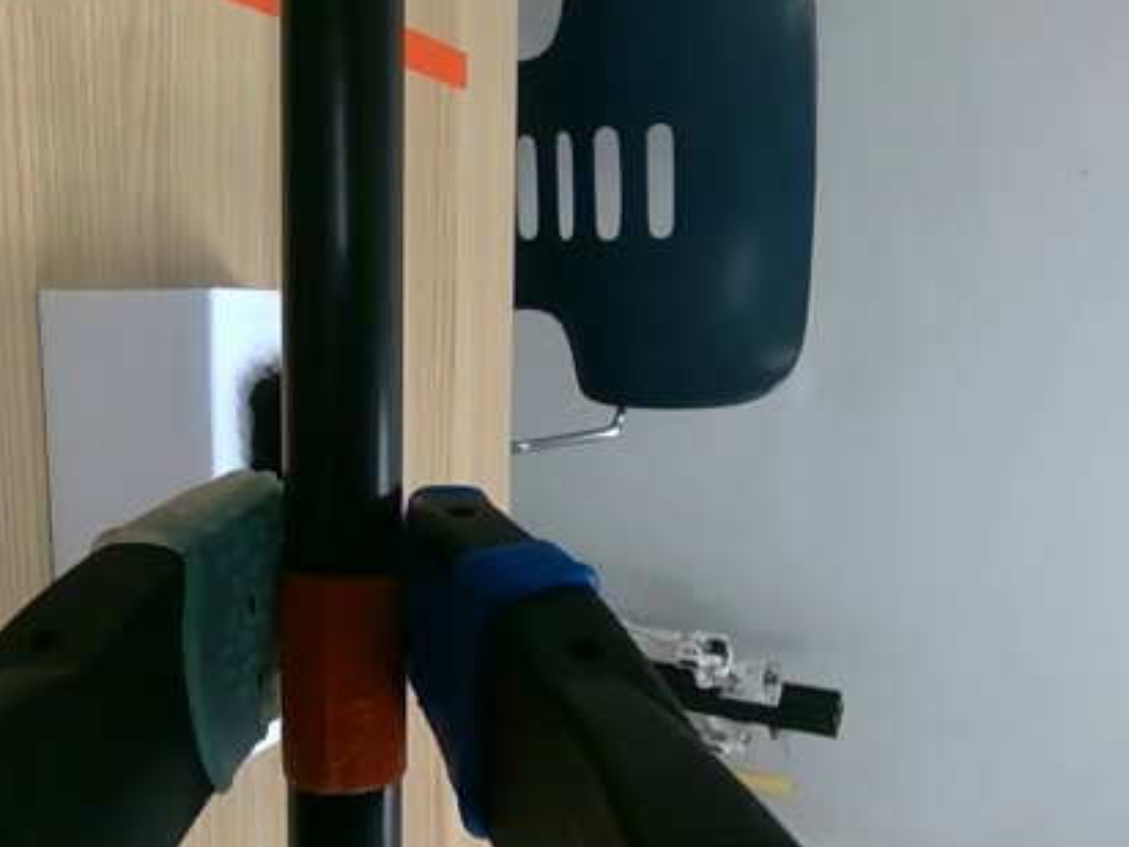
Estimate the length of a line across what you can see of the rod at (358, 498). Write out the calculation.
Actual size ≈ 1.3 cm
Edges: (286, 498), (398, 498)
Size in pixels = 398 - 286 = 112 px
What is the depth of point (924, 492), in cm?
176.0
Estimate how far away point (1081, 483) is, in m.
1.657
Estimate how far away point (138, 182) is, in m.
0.395
